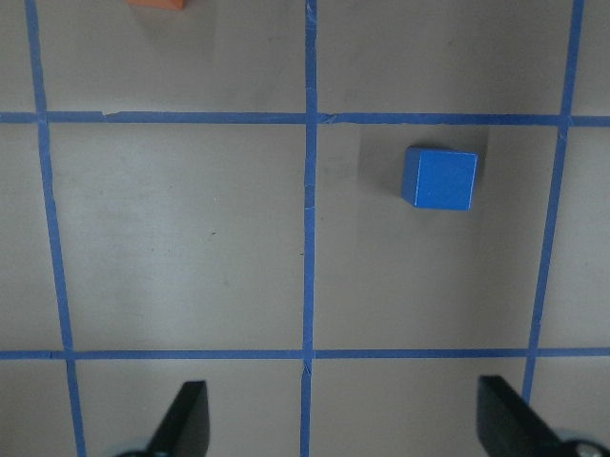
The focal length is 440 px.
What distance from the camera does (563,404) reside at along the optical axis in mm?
486

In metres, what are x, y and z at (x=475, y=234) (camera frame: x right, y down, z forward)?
(0.167, 0.006, 0.440)

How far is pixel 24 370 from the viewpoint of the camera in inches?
18.11

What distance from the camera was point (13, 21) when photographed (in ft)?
1.263

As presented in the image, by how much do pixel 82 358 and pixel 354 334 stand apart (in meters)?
0.283

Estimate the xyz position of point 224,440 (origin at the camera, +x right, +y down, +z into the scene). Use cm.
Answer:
(-9.0, 23.2, 48.5)

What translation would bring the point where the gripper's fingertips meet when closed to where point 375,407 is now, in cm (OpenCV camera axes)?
(6.2, 13.7, 32.1)

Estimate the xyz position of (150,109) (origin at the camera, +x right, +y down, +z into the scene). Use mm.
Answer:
(-143, -109, 405)

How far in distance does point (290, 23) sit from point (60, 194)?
0.267 meters

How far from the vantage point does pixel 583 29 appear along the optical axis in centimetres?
39.9

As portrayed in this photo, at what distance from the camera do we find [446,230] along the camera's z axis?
0.439 metres

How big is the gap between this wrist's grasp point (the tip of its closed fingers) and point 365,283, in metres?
0.292

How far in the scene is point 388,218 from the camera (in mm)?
434

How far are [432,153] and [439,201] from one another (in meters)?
0.042

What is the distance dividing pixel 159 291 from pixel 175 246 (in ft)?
0.168

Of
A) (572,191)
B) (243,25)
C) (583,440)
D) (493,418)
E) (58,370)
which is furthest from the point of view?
(583,440)

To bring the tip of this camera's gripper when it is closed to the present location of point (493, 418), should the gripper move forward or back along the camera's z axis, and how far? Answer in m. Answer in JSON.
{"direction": "back", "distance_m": 0.027}

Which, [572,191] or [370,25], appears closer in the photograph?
[370,25]

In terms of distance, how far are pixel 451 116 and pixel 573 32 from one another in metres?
0.131

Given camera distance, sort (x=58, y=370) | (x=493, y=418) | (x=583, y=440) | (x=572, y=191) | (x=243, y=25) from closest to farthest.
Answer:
(x=493, y=418), (x=243, y=25), (x=572, y=191), (x=58, y=370), (x=583, y=440)

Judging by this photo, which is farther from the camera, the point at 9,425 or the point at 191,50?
the point at 9,425

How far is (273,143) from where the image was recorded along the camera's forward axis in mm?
415

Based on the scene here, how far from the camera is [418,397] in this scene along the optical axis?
47.9 centimetres

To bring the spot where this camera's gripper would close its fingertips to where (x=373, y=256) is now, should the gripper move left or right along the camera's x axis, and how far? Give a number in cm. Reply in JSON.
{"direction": "right", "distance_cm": 5.4}

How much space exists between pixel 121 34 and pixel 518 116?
0.368 metres

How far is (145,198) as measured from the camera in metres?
0.423

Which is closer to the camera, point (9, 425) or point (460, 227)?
point (460, 227)
